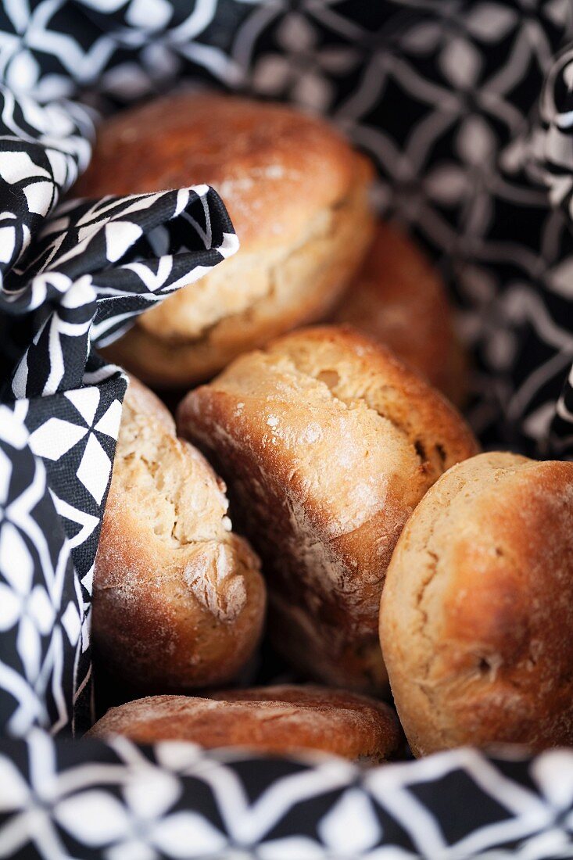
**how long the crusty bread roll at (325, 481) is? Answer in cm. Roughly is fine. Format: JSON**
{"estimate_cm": 9}

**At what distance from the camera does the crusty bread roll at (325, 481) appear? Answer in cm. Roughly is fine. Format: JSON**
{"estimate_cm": 28}

